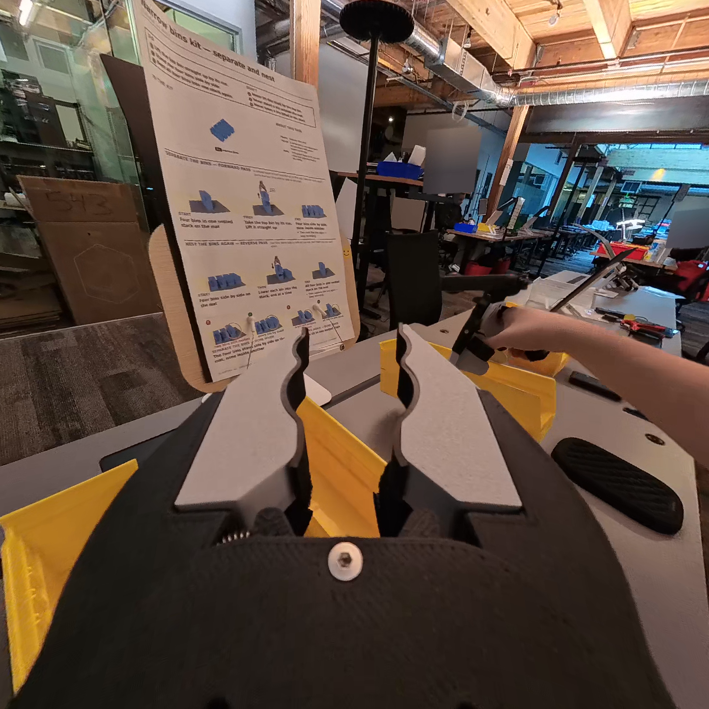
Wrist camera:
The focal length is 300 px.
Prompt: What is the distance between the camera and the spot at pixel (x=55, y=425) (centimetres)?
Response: 138.3 centimetres.

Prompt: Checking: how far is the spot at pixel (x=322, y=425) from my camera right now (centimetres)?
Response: 42.6 centimetres.

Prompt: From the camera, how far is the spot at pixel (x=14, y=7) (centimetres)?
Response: 337.6 centimetres.

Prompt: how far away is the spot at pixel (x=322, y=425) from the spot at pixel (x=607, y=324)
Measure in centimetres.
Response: 166.6 centimetres.

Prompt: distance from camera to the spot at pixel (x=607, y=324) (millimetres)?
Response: 1458 millimetres.

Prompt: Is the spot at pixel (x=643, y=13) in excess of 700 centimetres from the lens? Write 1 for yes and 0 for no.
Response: 0

